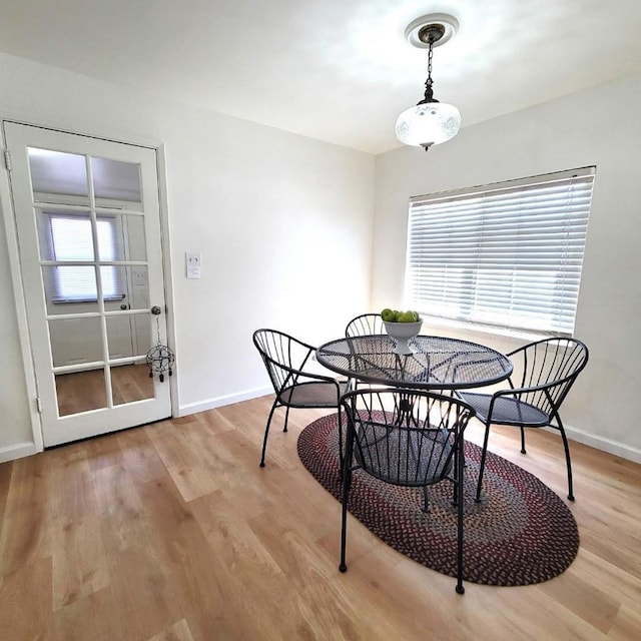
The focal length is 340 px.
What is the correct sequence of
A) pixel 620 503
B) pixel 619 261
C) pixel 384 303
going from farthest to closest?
pixel 384 303, pixel 619 261, pixel 620 503

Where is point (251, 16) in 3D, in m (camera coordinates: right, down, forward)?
(-0.33, -1.45, 1.64)

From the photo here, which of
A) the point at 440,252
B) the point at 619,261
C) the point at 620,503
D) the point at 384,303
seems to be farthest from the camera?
the point at 384,303

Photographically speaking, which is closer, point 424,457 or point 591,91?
point 424,457

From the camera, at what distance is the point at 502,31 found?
1.72m

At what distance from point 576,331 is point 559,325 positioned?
0.39ft

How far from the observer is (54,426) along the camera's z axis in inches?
91.1

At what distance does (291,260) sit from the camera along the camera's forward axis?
329 centimetres

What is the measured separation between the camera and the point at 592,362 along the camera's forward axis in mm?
2385

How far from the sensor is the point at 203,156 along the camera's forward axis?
2.67 m

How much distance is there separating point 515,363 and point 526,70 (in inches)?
79.4

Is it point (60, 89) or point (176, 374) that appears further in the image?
point (176, 374)

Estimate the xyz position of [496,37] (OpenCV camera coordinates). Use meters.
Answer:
(0.91, -1.46, 1.76)

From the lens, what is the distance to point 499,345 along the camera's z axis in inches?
112

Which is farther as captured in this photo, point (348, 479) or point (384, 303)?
point (384, 303)

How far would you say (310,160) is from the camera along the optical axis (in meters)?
3.27

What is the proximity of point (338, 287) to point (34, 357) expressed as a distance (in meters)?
2.58

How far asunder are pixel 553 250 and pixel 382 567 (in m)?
2.38

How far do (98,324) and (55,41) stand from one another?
1627mm

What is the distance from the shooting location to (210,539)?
5.19ft

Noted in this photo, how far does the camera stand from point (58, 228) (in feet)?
7.23

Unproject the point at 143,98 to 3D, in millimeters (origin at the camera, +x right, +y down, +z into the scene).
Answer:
(-1232, -1546, 2383)

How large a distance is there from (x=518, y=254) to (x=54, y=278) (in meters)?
3.35
